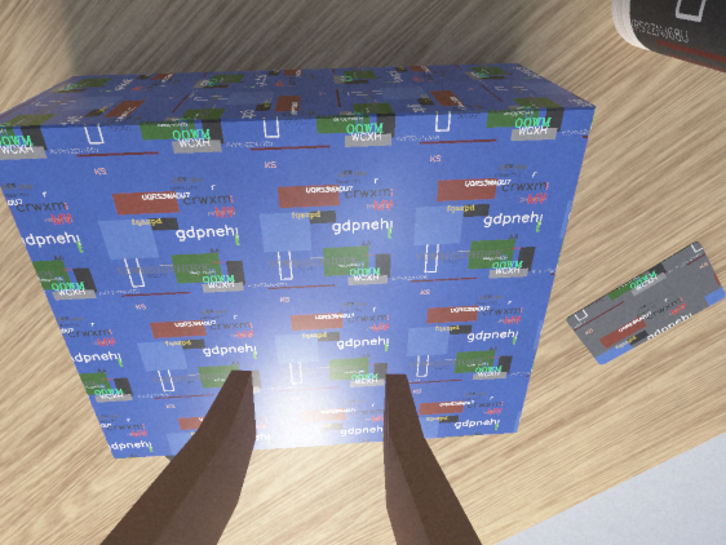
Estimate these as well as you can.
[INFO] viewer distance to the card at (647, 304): 31 cm
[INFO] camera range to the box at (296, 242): 18 cm
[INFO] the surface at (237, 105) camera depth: 17 cm
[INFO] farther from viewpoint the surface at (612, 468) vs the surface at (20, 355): the surface at (612, 468)
